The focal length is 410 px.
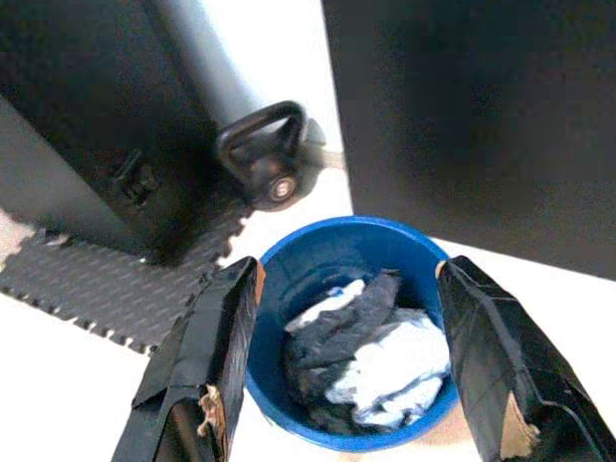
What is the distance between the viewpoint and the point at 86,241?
1.014m

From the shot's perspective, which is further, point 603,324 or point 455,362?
point 603,324

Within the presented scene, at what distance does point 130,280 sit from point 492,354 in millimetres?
966

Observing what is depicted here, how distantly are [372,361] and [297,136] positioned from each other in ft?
1.806

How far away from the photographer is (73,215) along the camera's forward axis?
2.838ft

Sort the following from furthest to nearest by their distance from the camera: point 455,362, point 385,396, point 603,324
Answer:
point 603,324
point 385,396
point 455,362

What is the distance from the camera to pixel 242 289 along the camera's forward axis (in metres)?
0.087

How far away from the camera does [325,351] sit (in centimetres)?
58.7

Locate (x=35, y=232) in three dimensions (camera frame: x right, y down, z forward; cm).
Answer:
(-73.5, 0.4, 108.4)

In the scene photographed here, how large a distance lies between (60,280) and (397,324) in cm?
83.2

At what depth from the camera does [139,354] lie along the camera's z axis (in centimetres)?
84.1

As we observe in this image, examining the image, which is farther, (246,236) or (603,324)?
(246,236)

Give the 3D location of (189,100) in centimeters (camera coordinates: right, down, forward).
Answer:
(-26.9, -29.5, 90.9)

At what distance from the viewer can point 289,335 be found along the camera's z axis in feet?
2.171

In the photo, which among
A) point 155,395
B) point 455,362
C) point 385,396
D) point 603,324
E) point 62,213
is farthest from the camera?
point 62,213

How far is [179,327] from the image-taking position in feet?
0.254

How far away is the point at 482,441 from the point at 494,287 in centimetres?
3.1

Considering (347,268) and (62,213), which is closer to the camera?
(347,268)

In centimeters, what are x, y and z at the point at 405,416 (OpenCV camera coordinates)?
(12.2, 23.2, 50.9)

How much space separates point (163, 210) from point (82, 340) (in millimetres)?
337

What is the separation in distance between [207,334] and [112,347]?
0.915 m

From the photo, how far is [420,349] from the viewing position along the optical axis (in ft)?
1.748

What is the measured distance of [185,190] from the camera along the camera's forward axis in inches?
36.83
